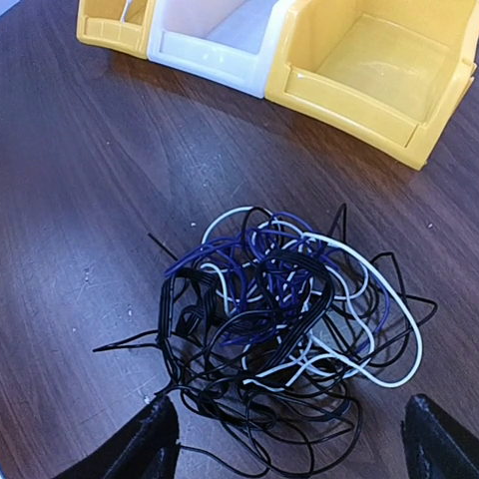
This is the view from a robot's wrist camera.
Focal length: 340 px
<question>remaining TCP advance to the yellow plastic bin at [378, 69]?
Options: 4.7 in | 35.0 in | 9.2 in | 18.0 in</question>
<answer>9.2 in</answer>
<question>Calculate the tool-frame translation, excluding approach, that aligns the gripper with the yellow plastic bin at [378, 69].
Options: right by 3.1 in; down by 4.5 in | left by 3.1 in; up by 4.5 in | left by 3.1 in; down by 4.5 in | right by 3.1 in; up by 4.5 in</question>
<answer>right by 3.1 in; up by 4.5 in</answer>
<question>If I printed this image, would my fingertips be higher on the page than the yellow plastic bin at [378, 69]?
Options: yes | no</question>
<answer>no</answer>
